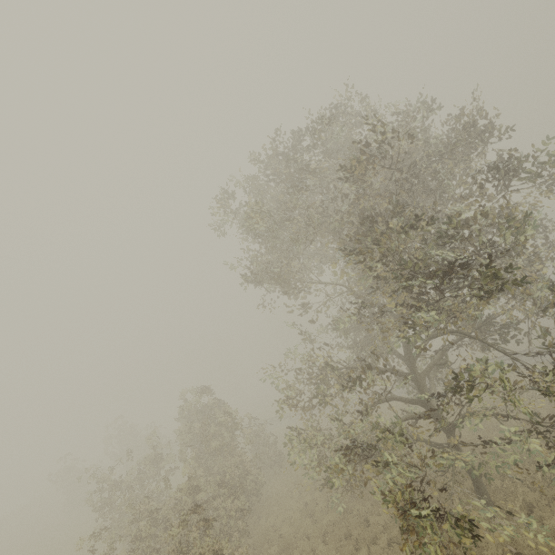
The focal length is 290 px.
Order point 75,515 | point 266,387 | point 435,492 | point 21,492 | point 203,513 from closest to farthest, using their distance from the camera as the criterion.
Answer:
1. point 435,492
2. point 203,513
3. point 75,515
4. point 21,492
5. point 266,387

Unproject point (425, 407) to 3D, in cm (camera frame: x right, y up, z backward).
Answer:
(591, -520, -1173)

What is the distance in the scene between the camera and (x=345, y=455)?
863 cm

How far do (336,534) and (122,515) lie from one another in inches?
457

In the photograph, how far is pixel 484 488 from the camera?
35.8ft

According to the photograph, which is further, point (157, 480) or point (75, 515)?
point (75, 515)

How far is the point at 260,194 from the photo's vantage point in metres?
12.4

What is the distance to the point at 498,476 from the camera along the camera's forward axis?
1256 cm

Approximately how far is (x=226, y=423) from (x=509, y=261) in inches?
611

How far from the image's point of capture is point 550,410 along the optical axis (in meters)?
15.9

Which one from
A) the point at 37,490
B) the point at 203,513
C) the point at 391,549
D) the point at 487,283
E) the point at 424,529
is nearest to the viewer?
the point at 487,283

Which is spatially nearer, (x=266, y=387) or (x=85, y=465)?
(x=85, y=465)

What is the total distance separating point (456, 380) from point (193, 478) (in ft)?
37.8

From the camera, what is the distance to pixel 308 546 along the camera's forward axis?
12.4 meters

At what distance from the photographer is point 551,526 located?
9310 millimetres

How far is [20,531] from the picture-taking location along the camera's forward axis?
96.6ft

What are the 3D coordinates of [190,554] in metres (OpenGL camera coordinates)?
(-2.63, -8.34, -8.88)

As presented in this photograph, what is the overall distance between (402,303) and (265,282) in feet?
25.9

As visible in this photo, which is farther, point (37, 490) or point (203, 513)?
point (37, 490)
